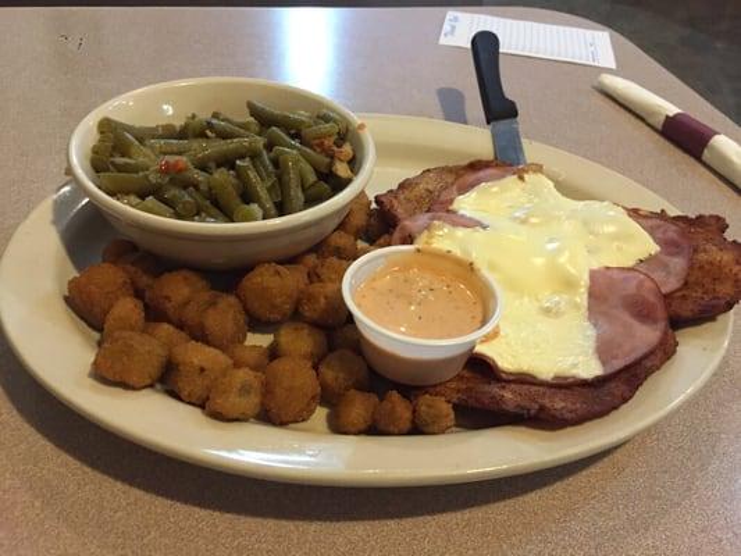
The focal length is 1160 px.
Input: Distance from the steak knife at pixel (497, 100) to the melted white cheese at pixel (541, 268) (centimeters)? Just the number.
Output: 16.7
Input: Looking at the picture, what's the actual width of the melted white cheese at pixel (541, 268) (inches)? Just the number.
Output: 3.7
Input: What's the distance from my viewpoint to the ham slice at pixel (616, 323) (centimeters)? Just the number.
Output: 45.0
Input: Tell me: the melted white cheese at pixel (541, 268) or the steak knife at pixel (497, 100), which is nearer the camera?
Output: melted white cheese
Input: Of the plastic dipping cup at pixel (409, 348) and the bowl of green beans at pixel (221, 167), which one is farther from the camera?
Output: bowl of green beans
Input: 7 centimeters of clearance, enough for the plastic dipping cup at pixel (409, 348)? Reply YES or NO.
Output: YES
